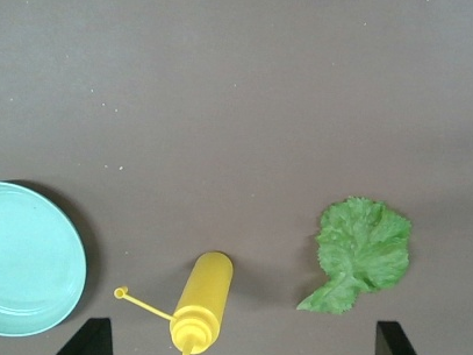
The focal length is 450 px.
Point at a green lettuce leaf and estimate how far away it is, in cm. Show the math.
Position in the image: (365, 250)
Edge pixels: (346, 311), (375, 200)
Apparent size = √((375 − 346)² + (311 − 200)²) = 115 px
True size ≈ 14.3 cm
Depth = focal length × true size / apparent size = 450 × 14.3 / 115 = 56.0 cm
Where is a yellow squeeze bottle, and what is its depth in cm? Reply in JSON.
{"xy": [203, 298], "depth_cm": 43.9}
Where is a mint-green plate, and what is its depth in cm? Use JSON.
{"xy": [2, 256], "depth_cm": 55.6}
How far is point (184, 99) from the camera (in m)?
0.519
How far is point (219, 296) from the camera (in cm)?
46.4
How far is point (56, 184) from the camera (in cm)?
54.3
